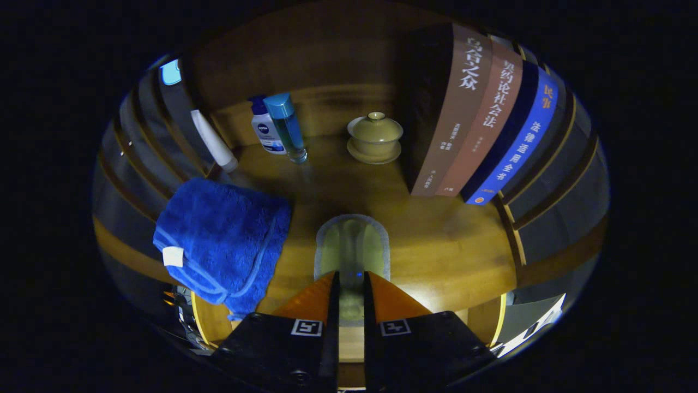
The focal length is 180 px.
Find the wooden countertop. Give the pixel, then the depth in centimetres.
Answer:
column 436, row 245, 20.3 centimetres
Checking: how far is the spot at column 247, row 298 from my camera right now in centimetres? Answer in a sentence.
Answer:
The spot at column 247, row 298 sits 14.8 centimetres from the camera.
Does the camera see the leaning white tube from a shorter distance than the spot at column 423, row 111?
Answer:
nope
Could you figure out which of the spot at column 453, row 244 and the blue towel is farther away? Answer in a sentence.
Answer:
Out of the spot at column 453, row 244 and the blue towel, the one further from the camera is the spot at column 453, row 244.
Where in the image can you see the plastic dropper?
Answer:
I can't spot any plastic dropper.
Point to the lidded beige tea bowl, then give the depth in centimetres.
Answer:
column 375, row 136, 23.2 centimetres
